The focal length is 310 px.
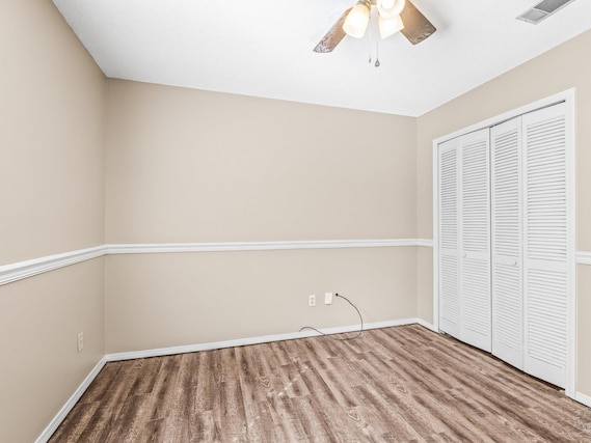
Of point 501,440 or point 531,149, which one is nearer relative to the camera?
point 501,440

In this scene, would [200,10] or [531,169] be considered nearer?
[200,10]

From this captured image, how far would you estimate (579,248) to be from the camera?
2.04 m

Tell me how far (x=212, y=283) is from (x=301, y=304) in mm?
932

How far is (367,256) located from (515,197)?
1.49 m

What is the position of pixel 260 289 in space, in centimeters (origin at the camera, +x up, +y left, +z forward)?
(-68, 35, 304)

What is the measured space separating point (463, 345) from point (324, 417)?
1.78 metres

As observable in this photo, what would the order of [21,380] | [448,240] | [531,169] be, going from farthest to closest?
[448,240] > [531,169] > [21,380]

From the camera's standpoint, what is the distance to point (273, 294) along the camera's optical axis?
121 inches

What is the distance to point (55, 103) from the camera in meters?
1.81

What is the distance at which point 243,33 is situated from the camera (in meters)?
2.04

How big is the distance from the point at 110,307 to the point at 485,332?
10.9ft

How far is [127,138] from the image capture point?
2695 millimetres

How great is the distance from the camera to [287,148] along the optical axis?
3.14m

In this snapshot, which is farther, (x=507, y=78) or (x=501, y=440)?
(x=507, y=78)

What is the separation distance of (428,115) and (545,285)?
2100 millimetres

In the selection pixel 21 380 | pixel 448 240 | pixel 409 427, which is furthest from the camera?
pixel 448 240

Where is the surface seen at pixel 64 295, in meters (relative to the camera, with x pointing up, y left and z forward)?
(-0.46, 1.43, 1.91)

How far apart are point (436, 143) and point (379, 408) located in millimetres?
2658

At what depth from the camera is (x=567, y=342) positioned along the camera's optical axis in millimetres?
2099

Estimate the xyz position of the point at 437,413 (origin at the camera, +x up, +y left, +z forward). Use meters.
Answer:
(-1.20, -0.89, 1.90)

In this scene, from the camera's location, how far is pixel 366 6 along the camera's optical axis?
158 cm

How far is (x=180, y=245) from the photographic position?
2.79 metres
